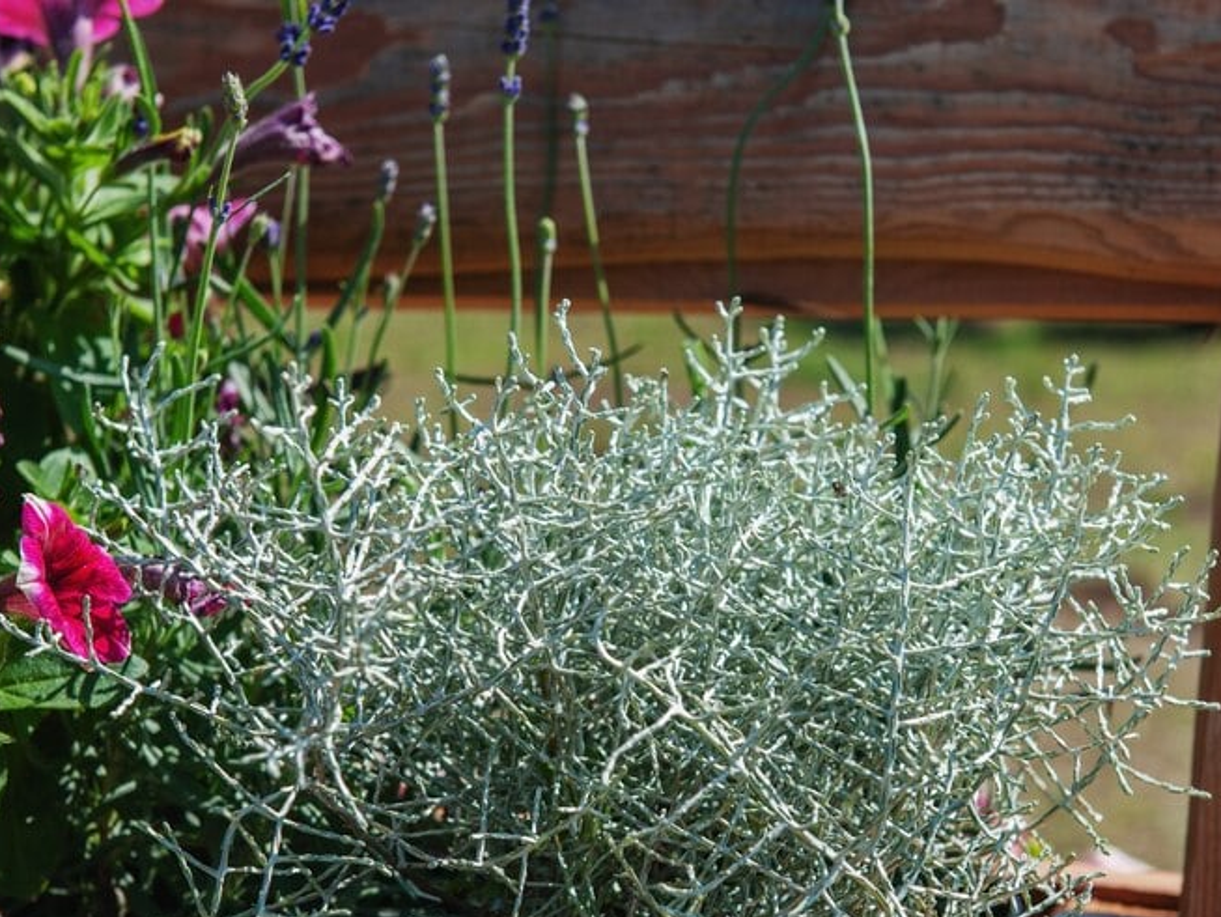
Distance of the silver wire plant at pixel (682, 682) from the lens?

0.829 m from the camera.

